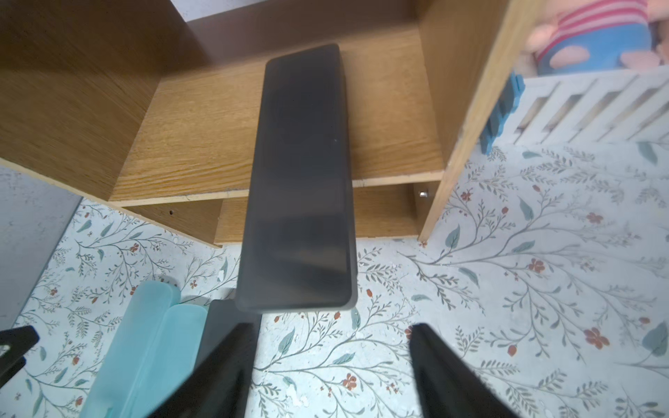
Give me the side offset to the crib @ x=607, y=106, measured from the fingertips. Answer in mm. A rough figure will do. Number only. Use signs: + is right. +311
Seen from my wrist camera, is the crib above or below my line, and how far? Answer in mm. A rough figure will do. Number only. Count down as positive. -64
How much further along its pointing direction must the tool tip go to reach the level of the crib? Answer in mm. A rough figure will do. Number only. 224
